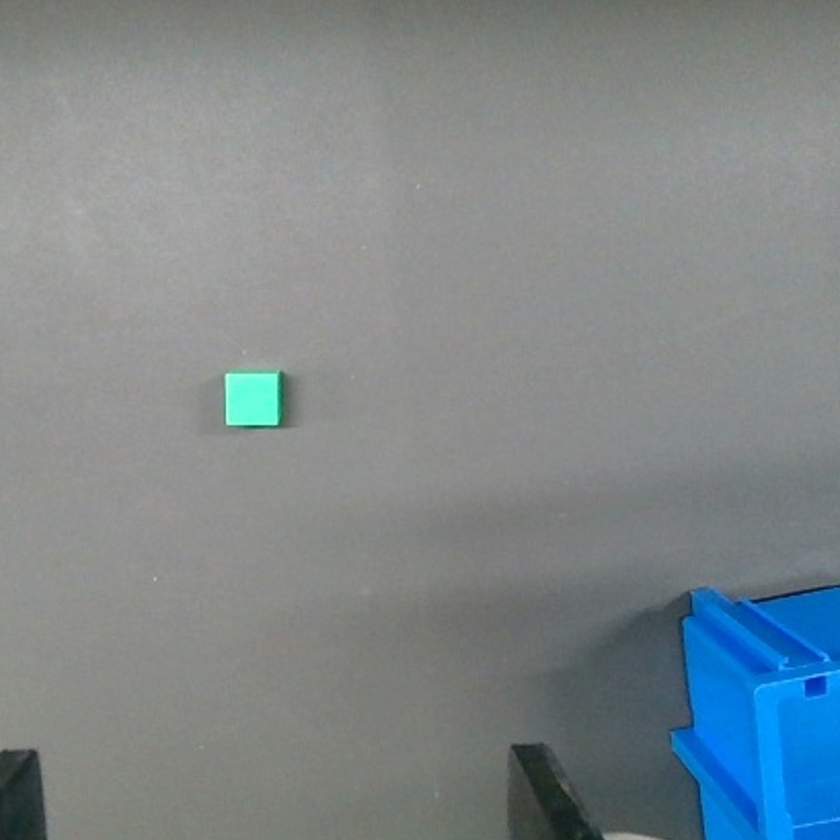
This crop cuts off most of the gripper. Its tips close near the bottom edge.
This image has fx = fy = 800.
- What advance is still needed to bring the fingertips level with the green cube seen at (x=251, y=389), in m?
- ~0.386 m
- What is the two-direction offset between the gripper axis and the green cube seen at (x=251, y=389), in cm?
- Left: 4.3 cm; up: 10.4 cm
